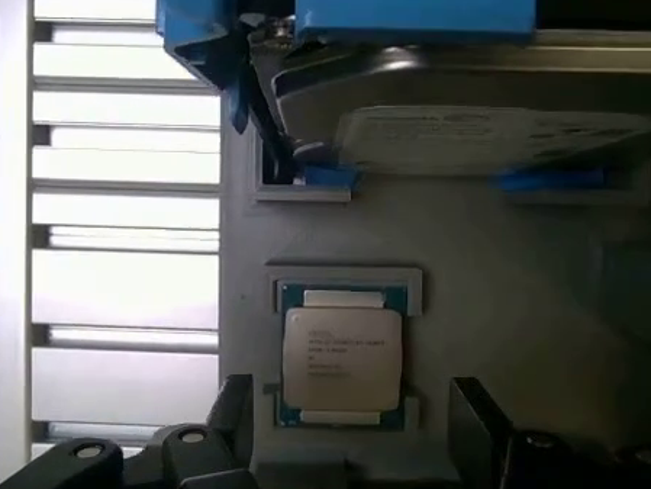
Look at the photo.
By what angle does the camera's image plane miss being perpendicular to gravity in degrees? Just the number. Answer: 4
